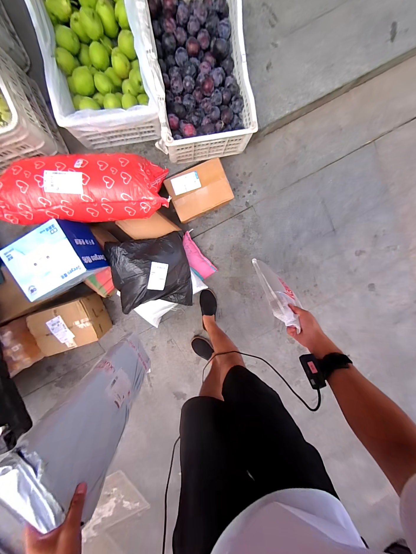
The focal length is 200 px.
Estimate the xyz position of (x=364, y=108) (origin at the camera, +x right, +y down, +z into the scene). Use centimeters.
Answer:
(81.4, -87.8, 102.3)

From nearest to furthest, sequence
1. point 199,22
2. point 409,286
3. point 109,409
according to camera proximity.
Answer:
point 109,409, point 199,22, point 409,286

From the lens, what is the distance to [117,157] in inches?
28.26

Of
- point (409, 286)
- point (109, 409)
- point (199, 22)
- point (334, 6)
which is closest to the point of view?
point (109, 409)

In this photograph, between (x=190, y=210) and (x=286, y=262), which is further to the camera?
(x=286, y=262)

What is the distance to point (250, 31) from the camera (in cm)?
82.4

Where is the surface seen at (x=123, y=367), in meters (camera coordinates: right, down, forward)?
(-0.294, 0.316, 0.681)

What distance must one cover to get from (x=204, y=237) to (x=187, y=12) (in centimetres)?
82.3

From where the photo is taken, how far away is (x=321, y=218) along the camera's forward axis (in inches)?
43.69

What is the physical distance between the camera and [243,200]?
1.082 metres

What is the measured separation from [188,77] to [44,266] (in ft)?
2.899

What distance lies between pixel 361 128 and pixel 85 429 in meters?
1.666

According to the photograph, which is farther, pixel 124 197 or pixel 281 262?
pixel 281 262

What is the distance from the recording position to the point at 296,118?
101.3 cm

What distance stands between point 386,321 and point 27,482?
163.9 cm

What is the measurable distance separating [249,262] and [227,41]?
2.974ft

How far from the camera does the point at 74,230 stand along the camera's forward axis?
30.70 inches

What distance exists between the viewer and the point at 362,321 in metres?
1.178

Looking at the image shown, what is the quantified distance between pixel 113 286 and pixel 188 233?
45.3 centimetres

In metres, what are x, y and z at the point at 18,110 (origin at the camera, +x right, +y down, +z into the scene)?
(-0.588, -0.517, 0.609)

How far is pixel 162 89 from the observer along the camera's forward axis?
2.240 feet

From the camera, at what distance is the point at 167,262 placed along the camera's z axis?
902 mm

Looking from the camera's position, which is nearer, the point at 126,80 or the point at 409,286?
the point at 126,80
